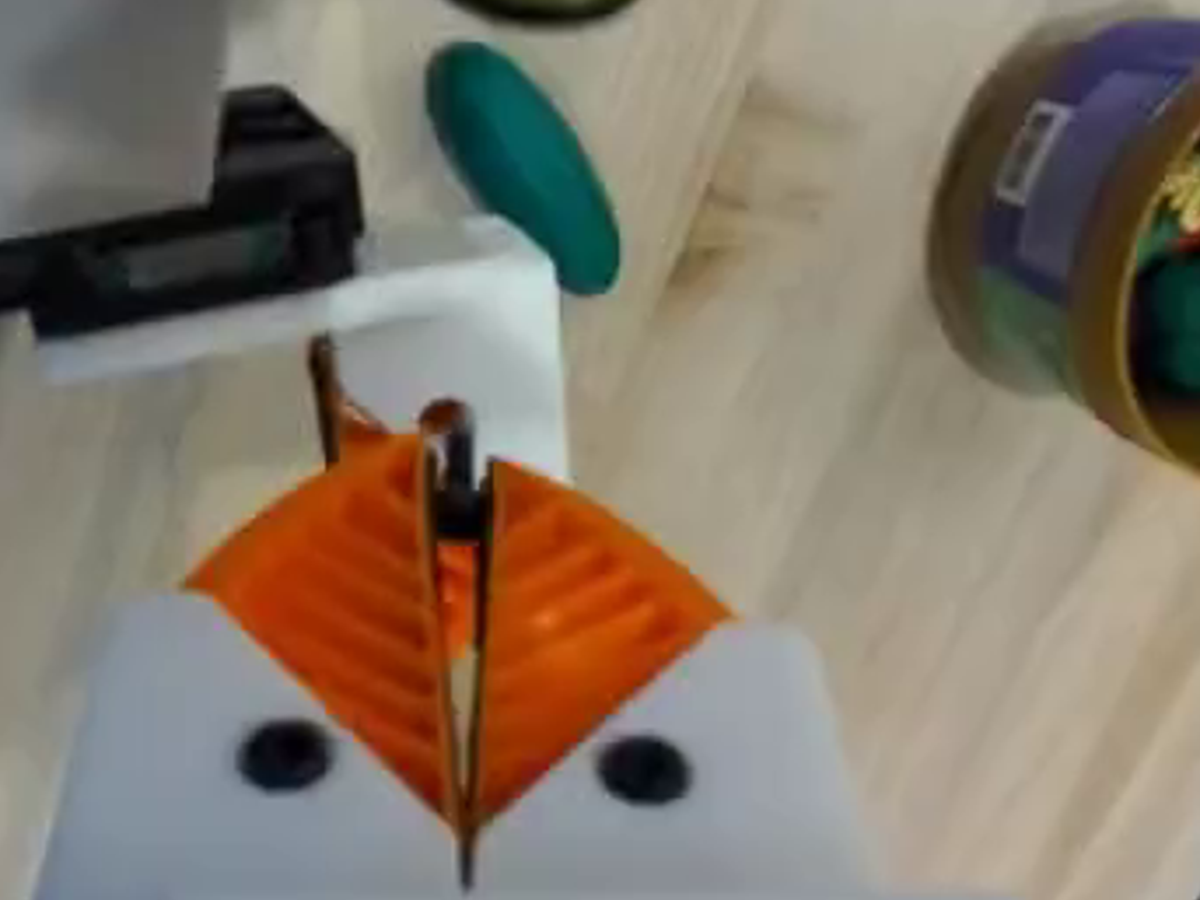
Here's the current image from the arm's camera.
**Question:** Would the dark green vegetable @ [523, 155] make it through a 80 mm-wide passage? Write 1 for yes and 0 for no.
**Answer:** 1

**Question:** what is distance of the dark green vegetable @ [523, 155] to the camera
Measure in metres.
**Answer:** approximately 0.369 m

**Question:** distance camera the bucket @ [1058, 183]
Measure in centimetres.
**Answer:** approximately 38.9 cm

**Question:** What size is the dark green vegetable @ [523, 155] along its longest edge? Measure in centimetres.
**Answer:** approximately 8.9 cm

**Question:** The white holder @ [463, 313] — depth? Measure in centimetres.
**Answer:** approximately 21.3 cm

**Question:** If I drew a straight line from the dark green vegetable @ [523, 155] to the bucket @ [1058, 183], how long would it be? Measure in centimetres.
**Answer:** approximately 16.5 cm

